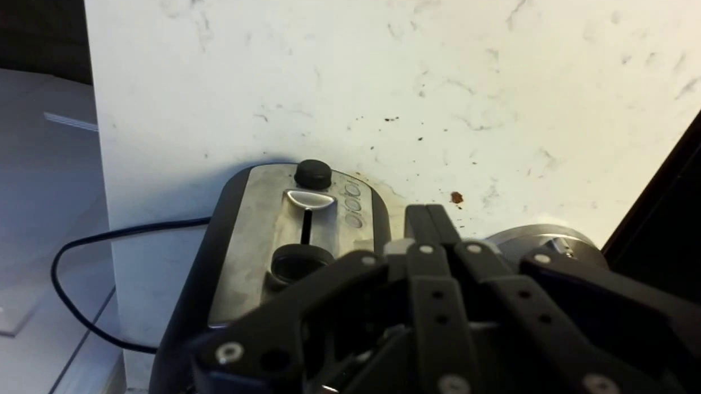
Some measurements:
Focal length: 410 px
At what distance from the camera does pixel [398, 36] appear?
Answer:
The camera is 311 millimetres from pixel [398, 36].
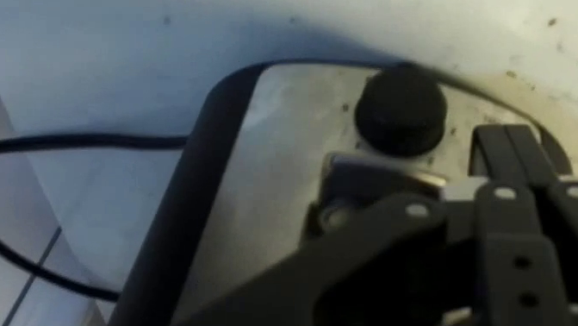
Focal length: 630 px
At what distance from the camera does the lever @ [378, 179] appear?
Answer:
The camera is 187 millimetres from the lever @ [378, 179].
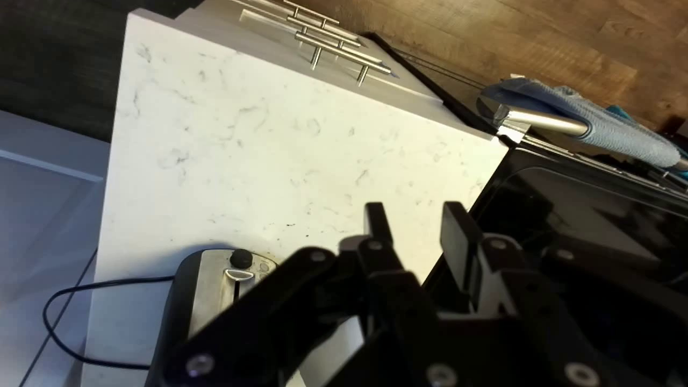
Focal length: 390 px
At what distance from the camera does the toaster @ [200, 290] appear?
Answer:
The camera is 481 millimetres from the toaster @ [200, 290].
